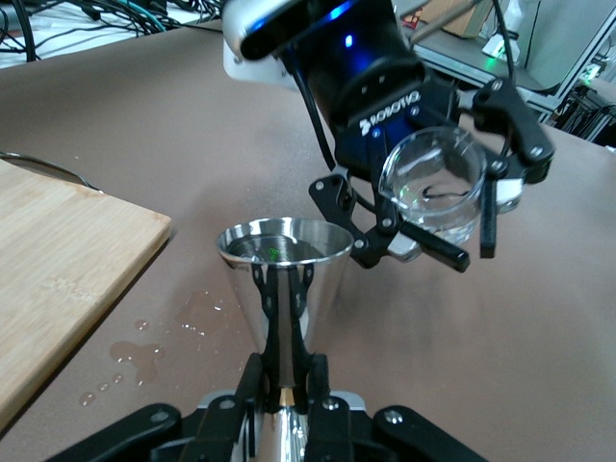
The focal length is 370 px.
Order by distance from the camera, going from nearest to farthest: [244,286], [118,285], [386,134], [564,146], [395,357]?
[244,286]
[386,134]
[118,285]
[395,357]
[564,146]

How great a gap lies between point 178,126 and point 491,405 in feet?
1.433

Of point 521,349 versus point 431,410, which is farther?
point 521,349

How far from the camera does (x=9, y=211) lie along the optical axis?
0.259m

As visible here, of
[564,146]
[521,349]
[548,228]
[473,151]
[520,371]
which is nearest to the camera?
[473,151]

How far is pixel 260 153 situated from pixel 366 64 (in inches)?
10.70

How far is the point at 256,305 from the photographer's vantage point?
11.6 centimetres

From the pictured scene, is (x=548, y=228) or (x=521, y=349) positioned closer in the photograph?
(x=521, y=349)

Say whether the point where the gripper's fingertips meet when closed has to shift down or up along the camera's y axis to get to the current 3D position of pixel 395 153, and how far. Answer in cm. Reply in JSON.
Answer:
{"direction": "up", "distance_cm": 10.8}

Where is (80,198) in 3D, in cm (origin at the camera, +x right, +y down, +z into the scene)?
(-17.9, -2.8, 28.7)

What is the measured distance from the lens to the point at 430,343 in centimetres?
30.7

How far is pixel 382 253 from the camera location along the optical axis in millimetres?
216

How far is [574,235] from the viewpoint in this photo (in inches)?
22.00

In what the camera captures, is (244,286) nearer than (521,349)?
Yes

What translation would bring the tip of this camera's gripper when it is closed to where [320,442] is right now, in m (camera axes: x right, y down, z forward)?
(0.013, -0.011, -0.072)

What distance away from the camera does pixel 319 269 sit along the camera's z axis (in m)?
0.111

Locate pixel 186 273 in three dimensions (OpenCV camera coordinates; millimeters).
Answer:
(-96, 30, 287)

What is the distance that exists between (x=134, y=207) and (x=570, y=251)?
549 millimetres

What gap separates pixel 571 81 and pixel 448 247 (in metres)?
1.921

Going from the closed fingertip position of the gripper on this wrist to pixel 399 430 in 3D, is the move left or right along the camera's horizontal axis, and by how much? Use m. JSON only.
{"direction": "right", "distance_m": 0.035}

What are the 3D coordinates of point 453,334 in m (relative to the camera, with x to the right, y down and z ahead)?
(0.124, 0.086, 0.322)

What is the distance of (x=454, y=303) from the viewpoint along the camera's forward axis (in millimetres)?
354

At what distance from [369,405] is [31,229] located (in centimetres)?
25.8

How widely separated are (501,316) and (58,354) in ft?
1.186

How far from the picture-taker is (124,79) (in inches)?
20.36

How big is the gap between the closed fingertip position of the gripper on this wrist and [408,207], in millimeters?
111

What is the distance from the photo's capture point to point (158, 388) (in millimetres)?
216
